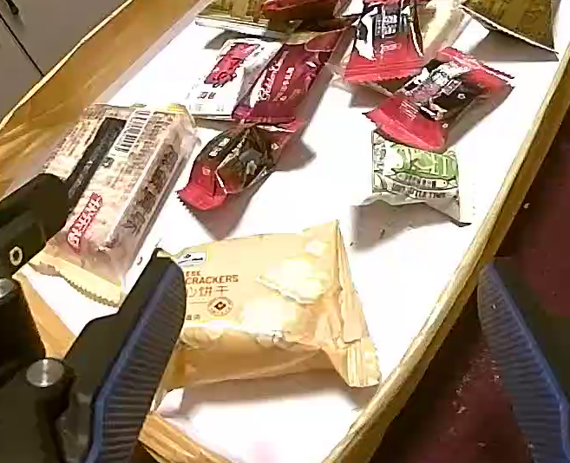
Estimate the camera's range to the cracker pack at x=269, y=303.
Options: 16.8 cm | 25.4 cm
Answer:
16.8 cm
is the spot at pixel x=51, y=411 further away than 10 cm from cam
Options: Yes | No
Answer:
No
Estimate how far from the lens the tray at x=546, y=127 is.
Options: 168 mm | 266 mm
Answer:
168 mm
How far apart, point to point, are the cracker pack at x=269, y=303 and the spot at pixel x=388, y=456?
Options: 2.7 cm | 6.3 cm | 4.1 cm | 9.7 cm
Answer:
6.3 cm
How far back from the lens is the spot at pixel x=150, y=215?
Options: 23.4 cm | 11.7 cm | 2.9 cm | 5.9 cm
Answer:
23.4 cm
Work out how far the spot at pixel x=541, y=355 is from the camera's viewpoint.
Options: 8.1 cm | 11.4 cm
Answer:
8.1 cm
